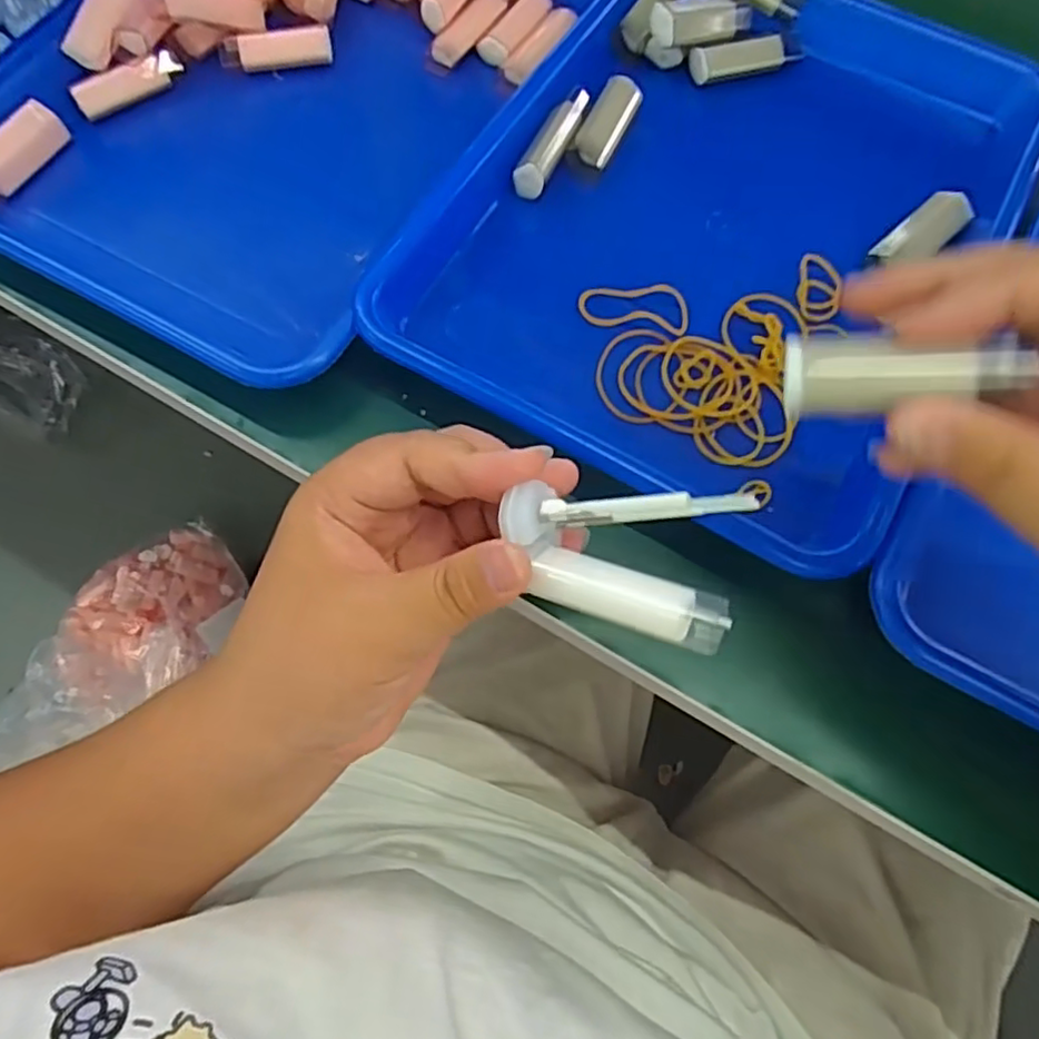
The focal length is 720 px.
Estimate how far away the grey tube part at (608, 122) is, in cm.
38.3
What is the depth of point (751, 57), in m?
0.39
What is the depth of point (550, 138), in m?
0.36
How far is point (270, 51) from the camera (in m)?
0.40
